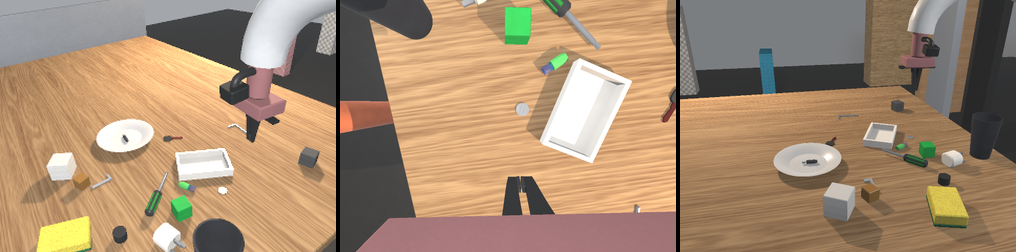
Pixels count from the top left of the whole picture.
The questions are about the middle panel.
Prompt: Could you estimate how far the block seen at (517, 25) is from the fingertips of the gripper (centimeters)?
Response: about 18.1 cm

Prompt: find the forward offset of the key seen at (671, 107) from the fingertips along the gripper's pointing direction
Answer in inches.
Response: about 5.2 in

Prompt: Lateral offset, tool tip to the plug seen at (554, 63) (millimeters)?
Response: right 59 mm

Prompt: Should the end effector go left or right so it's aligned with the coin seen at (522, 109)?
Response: right

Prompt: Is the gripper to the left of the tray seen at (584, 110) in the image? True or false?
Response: true

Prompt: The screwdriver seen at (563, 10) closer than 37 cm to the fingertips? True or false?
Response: true

